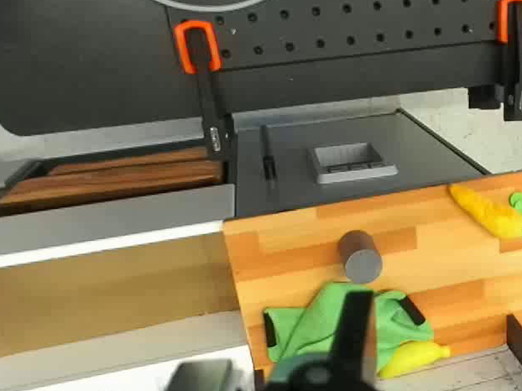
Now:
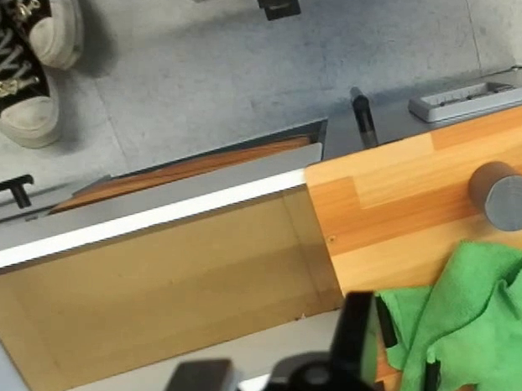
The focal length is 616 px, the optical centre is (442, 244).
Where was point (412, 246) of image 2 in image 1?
[294, 279]
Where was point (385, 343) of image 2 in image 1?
[267, 344]
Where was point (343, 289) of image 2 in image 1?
[241, 304]
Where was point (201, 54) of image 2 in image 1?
hidden
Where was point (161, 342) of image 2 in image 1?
[91, 325]
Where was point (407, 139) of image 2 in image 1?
[299, 210]
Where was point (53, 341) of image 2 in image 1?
[3, 319]
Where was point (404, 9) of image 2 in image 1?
hidden
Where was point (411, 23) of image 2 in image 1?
hidden
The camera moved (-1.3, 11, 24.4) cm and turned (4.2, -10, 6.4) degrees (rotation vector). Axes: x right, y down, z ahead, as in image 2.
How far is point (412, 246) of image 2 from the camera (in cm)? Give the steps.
In image 1: (294, 279)
Lens distortion: small
Without the rotation = (294, 279) rotated by (-4.2, 10, -6.4) degrees = (411, 333)
Parallax in y = 333 - 246 = 87 px
Pixels from centre = 333 - 244 = 89 px
Depth = (focal length * move down - pixels from centre * move ahead) / parallax = (616 * 11 - 89 * 24.4) / 87 = (6776 - 2171.6) / 87 = 4604.4 / 87 = 52.9 cm
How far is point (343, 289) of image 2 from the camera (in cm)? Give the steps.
In image 1: (241, 304)
Lens distortion: small
Without the rotation = (241, 304) rotated by (-4.2, 10, -6.4) degrees = (363, 362)
Parallax in y = 362 - 289 = 73 px
Pixels from centre = 362 - 244 = 118 px
Depth = (focal length * move down - pixels from centre * move ahead) / parallax = (616 * 11 - 118 * 24.4) / 73 = (6776 - 2879.2) / 73 = 3896.8 / 73 = 53.4 cm
